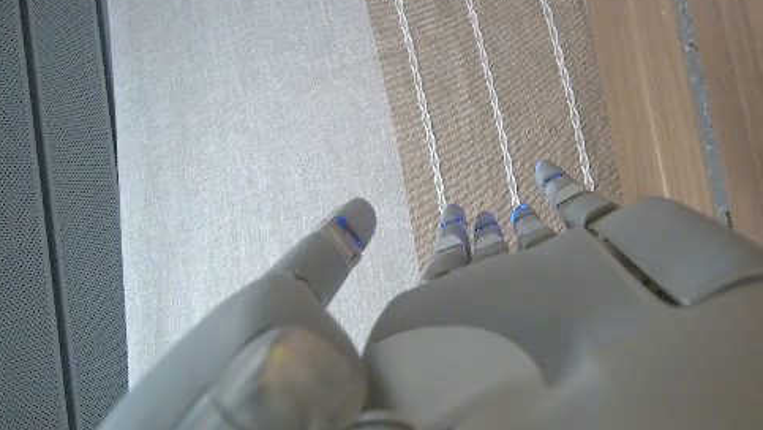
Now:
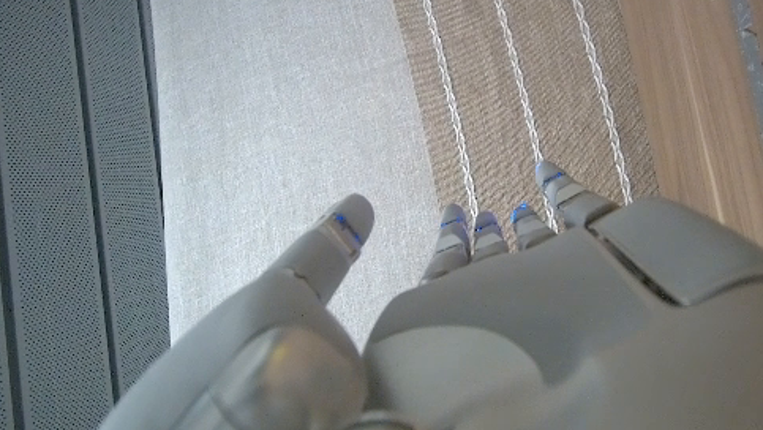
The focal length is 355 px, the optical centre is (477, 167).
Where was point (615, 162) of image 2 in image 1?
[580, 163]
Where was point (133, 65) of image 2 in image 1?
[89, 53]
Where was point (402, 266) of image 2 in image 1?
[370, 264]
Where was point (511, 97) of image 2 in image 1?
[480, 98]
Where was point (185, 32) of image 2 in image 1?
[144, 21]
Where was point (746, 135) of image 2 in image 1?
[690, 142]
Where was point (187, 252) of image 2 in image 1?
[145, 251]
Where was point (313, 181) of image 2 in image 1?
[280, 178]
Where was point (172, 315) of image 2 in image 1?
[130, 316]
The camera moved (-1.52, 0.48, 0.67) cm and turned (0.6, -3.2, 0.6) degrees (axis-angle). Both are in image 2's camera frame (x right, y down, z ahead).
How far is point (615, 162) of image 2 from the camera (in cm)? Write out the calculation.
Same point in image 1: (580, 163)
Lens distortion: small
Without the rotation = (580, 163) rotated by (-0.6, 3.2, -0.6) degrees = (602, 165)
Shift in x = 602 - 615 = -13 px
Pixels from centre = 602 - 477 = 125 px
Depth = (focal length * move right - pixels from centre * move ahead) / shift = (355 * (-1.52) - 125 * 0.67) / (-13) = (-539.6 - 83.75) / (-13) = -623.35 / (-13) = 48.0 cm
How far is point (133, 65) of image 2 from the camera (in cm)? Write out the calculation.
Same point in image 1: (89, 53)
Lens distortion: small, but non-square pixels can throw off triangulation
Estimated depth: about 119.6 cm
